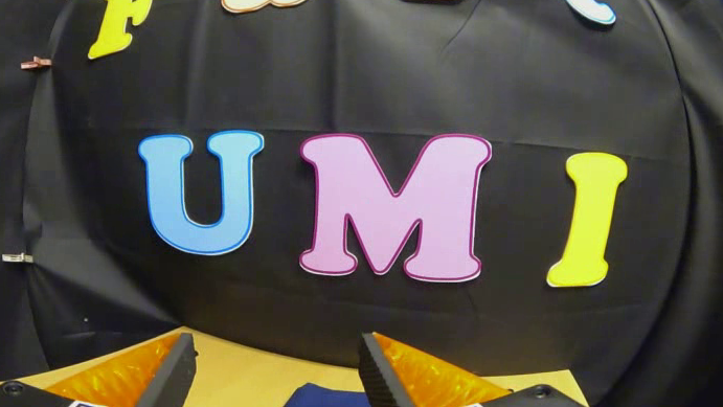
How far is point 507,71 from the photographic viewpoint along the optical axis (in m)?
0.54

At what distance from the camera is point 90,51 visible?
0.57 meters

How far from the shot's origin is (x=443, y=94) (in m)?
0.56

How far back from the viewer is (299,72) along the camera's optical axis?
588 millimetres

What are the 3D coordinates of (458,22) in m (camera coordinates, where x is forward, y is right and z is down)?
(0.538, 0.210, -0.377)

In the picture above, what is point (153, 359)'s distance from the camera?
9.5cm

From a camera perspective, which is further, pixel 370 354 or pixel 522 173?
pixel 522 173

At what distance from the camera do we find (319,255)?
61.7 cm

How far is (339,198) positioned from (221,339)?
495mm

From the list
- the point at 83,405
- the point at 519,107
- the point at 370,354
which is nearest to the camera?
the point at 83,405

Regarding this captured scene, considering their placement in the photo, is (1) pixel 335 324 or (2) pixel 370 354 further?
(1) pixel 335 324

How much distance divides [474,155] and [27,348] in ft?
4.34

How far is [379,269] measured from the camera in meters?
0.61

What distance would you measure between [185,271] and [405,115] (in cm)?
59.2

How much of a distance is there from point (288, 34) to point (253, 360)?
797mm

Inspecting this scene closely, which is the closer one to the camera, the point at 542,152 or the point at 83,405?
the point at 83,405

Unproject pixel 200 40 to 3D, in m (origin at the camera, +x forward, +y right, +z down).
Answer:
(0.593, -0.334, -0.413)

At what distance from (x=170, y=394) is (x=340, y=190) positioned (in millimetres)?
523

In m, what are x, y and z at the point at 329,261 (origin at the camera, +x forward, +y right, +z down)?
(0.616, -0.057, 0.122)

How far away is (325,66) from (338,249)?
1.276 feet

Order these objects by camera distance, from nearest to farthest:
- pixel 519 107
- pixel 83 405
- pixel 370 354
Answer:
pixel 83 405 → pixel 370 354 → pixel 519 107

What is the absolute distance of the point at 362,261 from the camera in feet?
2.02

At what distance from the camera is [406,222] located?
0.58 metres
